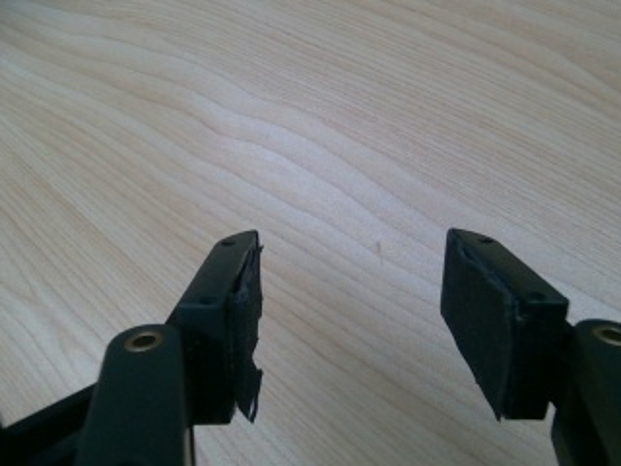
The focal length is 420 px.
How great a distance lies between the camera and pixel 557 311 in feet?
0.226

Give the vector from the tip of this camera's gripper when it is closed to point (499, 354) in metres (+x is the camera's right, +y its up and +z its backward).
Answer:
(0.024, -0.013, 0.037)

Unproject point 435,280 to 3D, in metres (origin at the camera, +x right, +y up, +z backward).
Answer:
(0.048, -0.018, -0.161)

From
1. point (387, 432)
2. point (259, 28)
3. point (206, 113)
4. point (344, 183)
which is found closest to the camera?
point (387, 432)

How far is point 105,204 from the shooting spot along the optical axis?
0.191 metres

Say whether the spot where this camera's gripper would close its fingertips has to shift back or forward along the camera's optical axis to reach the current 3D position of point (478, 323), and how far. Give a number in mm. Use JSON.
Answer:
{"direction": "back", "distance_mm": 28}

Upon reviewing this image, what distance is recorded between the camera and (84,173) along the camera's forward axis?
201 millimetres

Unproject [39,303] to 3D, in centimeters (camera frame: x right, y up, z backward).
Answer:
(-11.1, -2.9, -17.4)

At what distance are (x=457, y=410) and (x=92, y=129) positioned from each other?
207 mm

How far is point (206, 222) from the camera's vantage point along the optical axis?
0.598 feet

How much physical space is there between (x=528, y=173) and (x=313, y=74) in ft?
0.367

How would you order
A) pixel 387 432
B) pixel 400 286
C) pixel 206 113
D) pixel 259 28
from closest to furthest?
pixel 387 432 → pixel 400 286 → pixel 206 113 → pixel 259 28

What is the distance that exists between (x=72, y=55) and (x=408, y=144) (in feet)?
0.637

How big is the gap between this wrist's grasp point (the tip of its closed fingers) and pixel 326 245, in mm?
60

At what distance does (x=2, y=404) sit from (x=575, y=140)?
0.254 metres

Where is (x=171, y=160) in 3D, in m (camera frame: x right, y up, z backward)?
(-0.065, 0.034, -0.199)

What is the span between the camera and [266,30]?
0.229 metres

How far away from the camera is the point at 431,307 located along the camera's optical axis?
0.514 ft

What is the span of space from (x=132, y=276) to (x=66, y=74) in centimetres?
13.3

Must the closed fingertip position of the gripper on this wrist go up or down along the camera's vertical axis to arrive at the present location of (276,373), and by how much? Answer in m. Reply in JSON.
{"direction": "down", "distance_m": 0.042}

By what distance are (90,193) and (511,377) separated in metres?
0.189

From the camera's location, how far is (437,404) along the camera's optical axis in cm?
14.2

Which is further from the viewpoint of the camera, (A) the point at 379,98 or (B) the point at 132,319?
(A) the point at 379,98

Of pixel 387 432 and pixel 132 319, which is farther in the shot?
pixel 132 319

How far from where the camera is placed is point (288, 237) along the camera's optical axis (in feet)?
0.574

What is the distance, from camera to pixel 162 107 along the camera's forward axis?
213 millimetres

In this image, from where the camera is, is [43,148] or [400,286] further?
[43,148]
